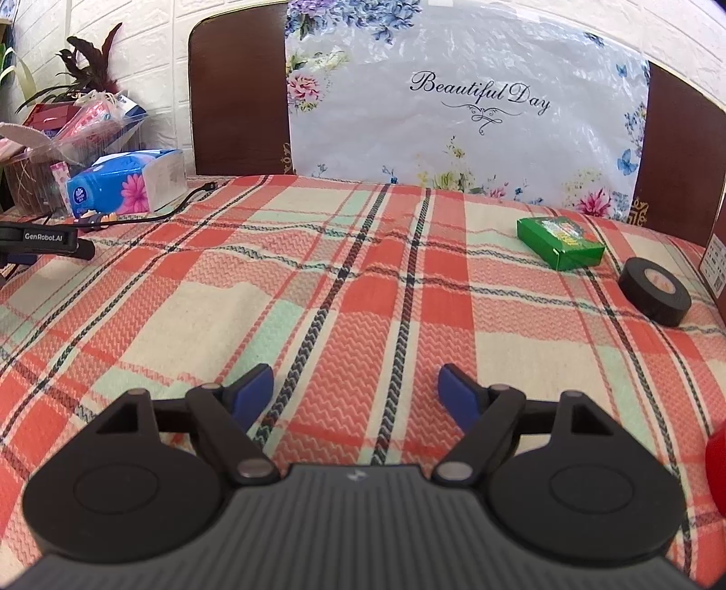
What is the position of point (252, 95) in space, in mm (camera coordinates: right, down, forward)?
(-131, -256, 375)

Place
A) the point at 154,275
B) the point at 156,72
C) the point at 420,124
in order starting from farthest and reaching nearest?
1. the point at 156,72
2. the point at 420,124
3. the point at 154,275

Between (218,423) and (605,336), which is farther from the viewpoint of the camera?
(605,336)

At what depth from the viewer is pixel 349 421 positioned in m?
0.14

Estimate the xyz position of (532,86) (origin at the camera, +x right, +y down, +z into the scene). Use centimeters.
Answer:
(20.6, -23.8, 29.7)

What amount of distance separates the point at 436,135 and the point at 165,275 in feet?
1.06

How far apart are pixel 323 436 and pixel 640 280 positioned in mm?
257

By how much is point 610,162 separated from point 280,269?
41.4cm

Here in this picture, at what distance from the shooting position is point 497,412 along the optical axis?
81mm

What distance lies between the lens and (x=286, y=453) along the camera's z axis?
0.394ft

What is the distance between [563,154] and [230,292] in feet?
1.29

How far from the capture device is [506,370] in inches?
6.09

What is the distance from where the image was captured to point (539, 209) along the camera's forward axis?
13.26 inches

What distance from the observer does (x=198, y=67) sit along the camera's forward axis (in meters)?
0.36

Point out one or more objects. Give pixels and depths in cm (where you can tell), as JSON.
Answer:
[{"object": "black cable", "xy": [170, 215]}, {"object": "blue tissue pack", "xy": [127, 182], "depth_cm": 28.8}, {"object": "black tape roll", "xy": [654, 291]}, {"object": "green box", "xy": [561, 243], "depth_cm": 22.8}, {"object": "floral plastic package", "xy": [463, 100], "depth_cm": 32.9}]

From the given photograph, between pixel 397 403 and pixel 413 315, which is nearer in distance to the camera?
pixel 397 403

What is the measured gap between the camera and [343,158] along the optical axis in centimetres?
40.1

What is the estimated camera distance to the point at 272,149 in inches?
16.19
